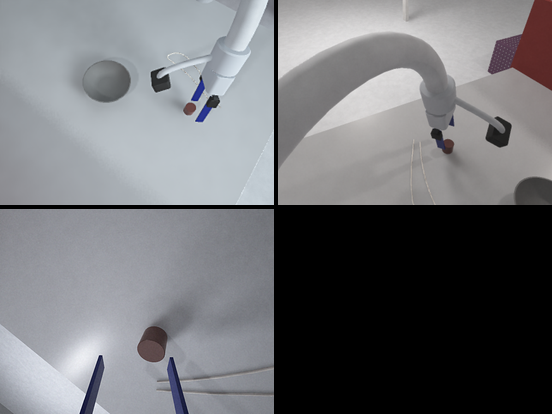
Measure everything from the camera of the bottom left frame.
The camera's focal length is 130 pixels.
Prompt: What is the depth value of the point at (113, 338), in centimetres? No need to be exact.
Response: roughly 19 centimetres

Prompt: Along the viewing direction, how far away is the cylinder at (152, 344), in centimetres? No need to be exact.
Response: roughly 13 centimetres

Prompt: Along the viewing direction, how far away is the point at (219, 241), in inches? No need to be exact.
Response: roughly 4 inches

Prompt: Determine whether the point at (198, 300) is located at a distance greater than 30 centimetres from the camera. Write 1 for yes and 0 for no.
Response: 0

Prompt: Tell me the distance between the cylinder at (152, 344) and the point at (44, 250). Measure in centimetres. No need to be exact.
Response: roughly 18 centimetres

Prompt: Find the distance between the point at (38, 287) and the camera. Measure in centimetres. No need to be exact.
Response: roughly 19 centimetres

